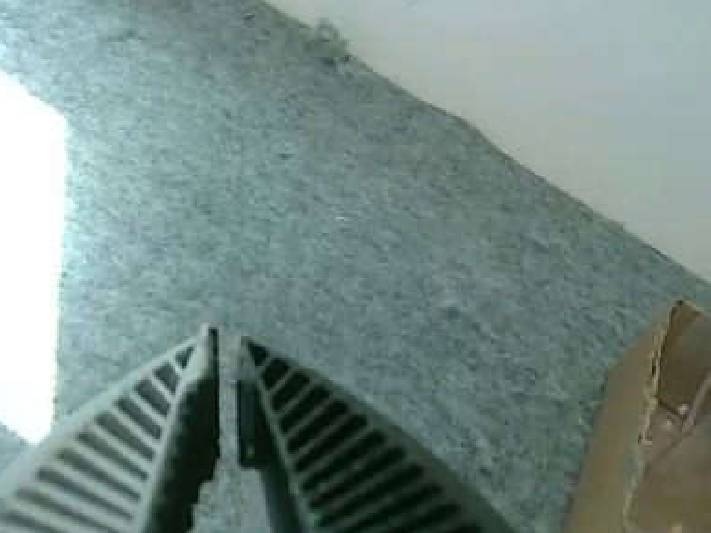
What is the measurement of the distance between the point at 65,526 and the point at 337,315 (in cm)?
25.6

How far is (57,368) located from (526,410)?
189 mm

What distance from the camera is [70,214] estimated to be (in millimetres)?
330

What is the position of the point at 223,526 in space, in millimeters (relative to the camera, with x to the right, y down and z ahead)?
(-40, 79, 255)

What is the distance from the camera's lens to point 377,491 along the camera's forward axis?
0.315 ft

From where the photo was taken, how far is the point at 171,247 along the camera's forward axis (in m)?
0.338

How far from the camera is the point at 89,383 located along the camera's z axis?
0.928ft

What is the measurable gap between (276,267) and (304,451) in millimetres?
250

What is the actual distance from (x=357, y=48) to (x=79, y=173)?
0.805 feet

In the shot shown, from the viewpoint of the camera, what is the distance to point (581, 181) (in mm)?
521

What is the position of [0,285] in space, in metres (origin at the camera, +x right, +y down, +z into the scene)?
(-0.128, 0.007, 0.295)

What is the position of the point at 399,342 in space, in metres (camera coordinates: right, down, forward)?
(0.018, 0.032, 0.347)

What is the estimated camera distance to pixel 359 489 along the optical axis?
0.096 meters

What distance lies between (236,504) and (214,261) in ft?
0.367

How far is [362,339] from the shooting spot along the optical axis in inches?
13.44

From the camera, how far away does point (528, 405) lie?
35.5 cm

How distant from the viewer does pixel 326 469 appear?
9.9 centimetres
